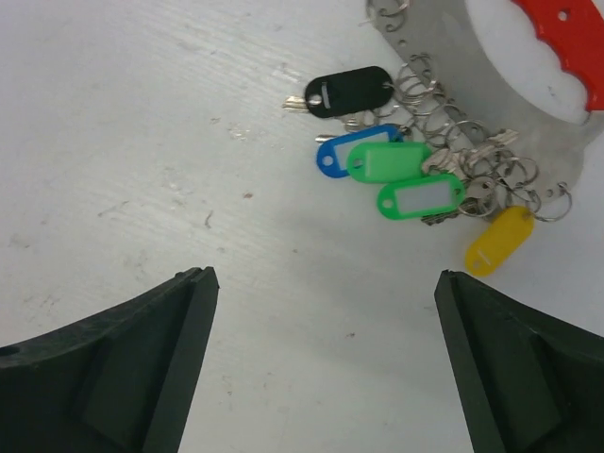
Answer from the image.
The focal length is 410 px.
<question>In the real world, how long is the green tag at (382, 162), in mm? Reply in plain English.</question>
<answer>About 41 millimetres, I think.</answer>
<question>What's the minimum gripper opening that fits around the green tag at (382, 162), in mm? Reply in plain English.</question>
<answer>That'd be about 21 millimetres.</answer>
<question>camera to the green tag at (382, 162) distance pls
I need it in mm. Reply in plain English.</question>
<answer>Around 223 millimetres.</answer>
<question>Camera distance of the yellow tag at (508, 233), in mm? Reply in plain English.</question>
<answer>233 millimetres or so.</answer>
